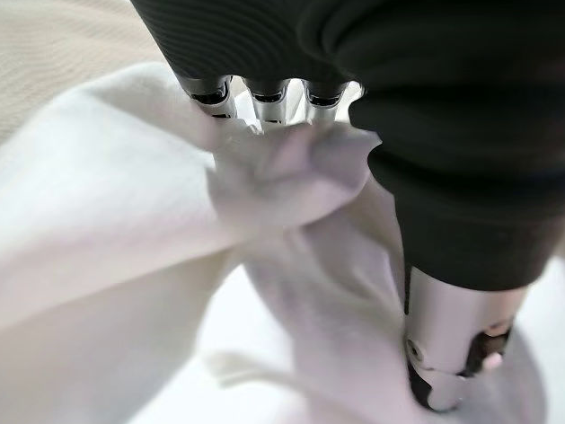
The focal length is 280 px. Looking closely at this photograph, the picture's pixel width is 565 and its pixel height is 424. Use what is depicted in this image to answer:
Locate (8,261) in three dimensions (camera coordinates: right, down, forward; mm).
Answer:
(-117, 21, 121)

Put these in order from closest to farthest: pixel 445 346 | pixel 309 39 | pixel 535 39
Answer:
pixel 535 39
pixel 309 39
pixel 445 346

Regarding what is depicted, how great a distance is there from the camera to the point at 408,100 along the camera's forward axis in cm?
6.0

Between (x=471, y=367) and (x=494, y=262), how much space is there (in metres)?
0.049

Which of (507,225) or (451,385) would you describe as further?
(451,385)

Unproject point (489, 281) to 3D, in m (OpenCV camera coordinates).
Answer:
(0.054, 0.018, 0.071)

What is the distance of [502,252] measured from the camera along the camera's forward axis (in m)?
0.065

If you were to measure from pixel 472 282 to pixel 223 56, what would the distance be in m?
0.096

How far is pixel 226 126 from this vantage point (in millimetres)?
125

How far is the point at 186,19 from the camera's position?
0.260ft

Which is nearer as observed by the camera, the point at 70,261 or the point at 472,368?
the point at 472,368

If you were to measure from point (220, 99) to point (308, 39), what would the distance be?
64mm

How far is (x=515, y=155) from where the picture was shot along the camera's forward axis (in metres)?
0.053

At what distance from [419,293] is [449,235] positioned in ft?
0.088

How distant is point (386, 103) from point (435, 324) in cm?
7.0

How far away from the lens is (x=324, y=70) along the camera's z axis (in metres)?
0.087

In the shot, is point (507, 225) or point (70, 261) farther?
point (70, 261)

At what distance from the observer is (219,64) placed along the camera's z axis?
0.092m

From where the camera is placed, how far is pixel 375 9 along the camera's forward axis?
0.054m

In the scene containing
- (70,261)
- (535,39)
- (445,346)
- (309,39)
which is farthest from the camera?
(70,261)

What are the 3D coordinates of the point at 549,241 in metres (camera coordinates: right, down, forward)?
(0.061, 0.007, 0.063)

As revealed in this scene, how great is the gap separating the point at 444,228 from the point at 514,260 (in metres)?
0.018

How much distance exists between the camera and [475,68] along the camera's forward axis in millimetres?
49
